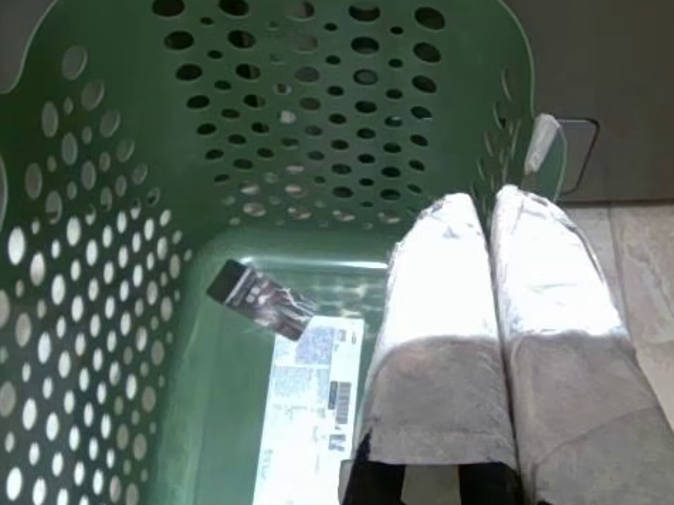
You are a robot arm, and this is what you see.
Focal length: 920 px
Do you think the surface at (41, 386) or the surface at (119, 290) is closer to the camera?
surface at (41, 386)
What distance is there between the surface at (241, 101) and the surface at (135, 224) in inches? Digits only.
4.5
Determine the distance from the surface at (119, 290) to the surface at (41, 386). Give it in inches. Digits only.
4.4
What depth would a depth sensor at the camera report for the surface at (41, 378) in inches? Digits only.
21.2
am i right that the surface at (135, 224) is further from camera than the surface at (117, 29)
yes
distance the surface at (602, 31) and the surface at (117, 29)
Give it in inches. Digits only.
12.0
